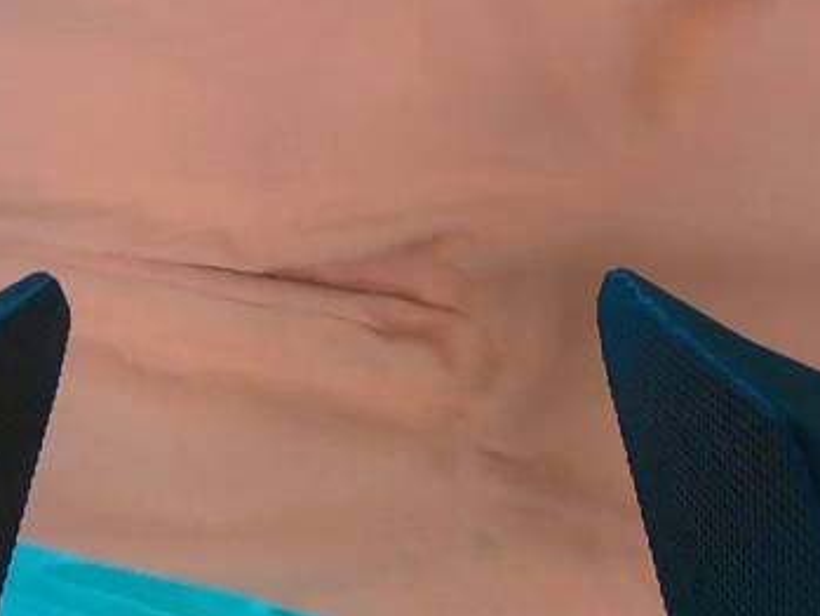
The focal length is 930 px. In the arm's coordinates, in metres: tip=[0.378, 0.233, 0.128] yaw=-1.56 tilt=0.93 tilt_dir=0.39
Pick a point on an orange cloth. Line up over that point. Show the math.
Orange cloth: pixel (334, 158)
Where the gripper would land: (511, 240)
Error right in the image ≈ -0.052 m
Error up in the image ≈ 0.021 m
Image right, in the arm's axes = (cos(yaw), sin(yaw)) = (cos(-1.56), sin(-1.56)) = (0.011, -1.000)
Image up, in the arm's axes = (-sin(yaw), cos(yaw)) = (1.000, 0.011)
Move = error right × image right + error up × image up = -0.052 × (0.011, -1.000) + 0.021 × (1.000, 0.011) = (0.020, 0.052) m
Target = tip + move = (0.378, 0.233) + (0.020, 0.052) = (0.398, 0.285) m
Distance to move = √(0.020² + 0.052²) = 0.056 m
Lined up before moving (within 0.02 m)? 0.056 ≥ 0.02, so no
